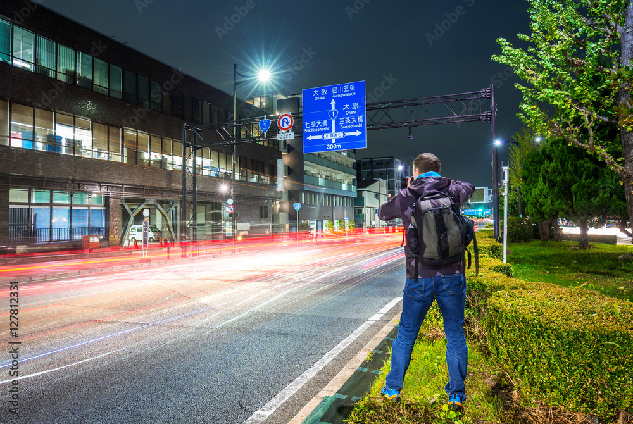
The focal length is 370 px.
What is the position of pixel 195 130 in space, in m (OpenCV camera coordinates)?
(-7.46, -5.01, 22.92)

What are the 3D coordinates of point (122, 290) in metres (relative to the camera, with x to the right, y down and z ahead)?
(-5.19, 2.11, 9.97)

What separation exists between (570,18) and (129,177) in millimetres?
24560

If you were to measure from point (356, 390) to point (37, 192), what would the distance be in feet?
75.0

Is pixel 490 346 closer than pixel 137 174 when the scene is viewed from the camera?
Yes

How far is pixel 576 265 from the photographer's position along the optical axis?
12641mm

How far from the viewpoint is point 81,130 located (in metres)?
22.6

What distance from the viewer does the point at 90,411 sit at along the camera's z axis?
350 centimetres

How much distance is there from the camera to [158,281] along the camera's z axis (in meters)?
11.7

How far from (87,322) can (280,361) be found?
13.6 ft

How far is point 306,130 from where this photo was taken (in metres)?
19.3

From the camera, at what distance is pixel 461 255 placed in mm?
3025

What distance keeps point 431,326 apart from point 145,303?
627 cm

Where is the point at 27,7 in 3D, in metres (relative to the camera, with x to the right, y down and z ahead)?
(-15.45, -10.95, 19.91)

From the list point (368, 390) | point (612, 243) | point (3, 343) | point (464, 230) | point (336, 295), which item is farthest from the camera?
point (612, 243)

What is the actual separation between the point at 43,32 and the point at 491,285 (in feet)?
85.3

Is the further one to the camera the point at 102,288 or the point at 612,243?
the point at 612,243

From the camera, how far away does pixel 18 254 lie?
18.2 meters

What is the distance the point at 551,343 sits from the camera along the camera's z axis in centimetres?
276

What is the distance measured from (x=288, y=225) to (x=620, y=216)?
3535 centimetres

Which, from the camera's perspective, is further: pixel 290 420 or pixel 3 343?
pixel 3 343

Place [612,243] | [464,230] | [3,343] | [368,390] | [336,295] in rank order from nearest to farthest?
[464,230], [368,390], [3,343], [336,295], [612,243]

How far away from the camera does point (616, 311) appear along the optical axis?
117 inches
